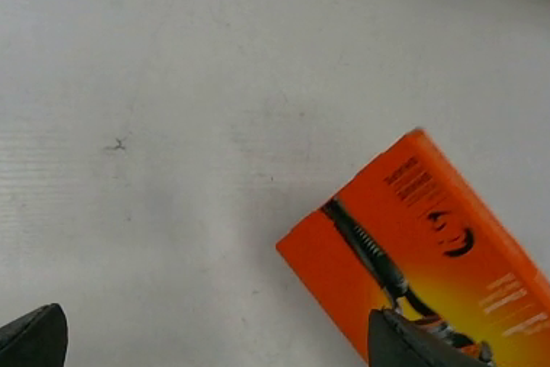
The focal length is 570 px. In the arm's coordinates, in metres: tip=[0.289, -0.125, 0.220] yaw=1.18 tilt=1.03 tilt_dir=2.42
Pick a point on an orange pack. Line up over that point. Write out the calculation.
Orange pack: at (404, 241)
Going straight down, the gripper lands at: (64, 298)
Offset right in the image ≈ 0.144 m
Offset up in the image ≈ 0.031 m
Image right, in the arm's axes = (cos(yaw), sin(yaw)) = (cos(1.18), sin(1.18)) = (0.381, 0.925)
Image up, in the arm's axes = (-sin(yaw), cos(yaw)) = (-0.925, 0.381)
Move = offset right × image right + offset up × image up = 0.144 × (0.381, 0.925) + 0.031 × (-0.925, 0.381) = (0.026, 0.145) m
Goal = tip + move = (0.289, -0.125) + (0.026, 0.145) = (0.315, 0.020) m
Distance to move = √(0.026² + 0.145²) = 0.147 m
Already lined up (within 0.02 m)? 0.147 ≥ 0.02, so no
